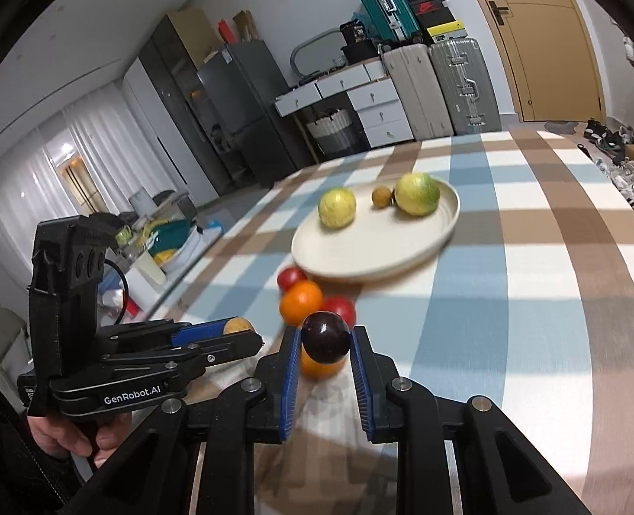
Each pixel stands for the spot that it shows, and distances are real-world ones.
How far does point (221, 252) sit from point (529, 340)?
47.9 cm
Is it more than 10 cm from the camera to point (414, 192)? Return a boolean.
true
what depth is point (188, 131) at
258.9 cm
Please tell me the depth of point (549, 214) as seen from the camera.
19.8 cm
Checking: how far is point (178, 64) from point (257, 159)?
148.8 cm
